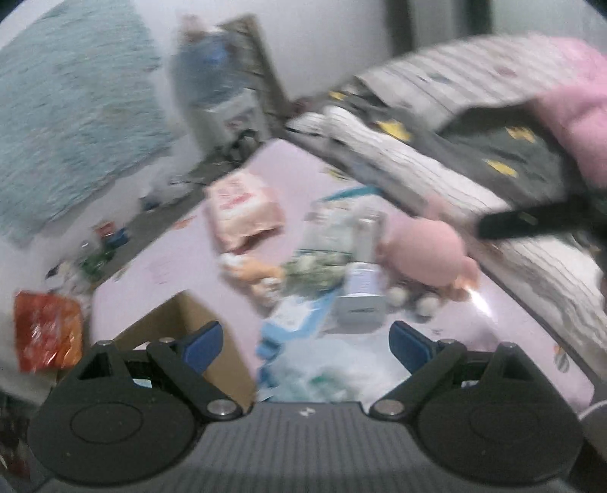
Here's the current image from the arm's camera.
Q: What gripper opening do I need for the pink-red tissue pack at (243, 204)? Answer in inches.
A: 4.7 in
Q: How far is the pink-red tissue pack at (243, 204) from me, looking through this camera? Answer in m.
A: 0.473 m
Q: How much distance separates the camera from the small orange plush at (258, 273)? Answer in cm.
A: 39.2 cm
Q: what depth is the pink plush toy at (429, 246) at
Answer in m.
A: 0.312 m
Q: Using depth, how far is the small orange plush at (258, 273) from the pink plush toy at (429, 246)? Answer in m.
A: 0.229 m
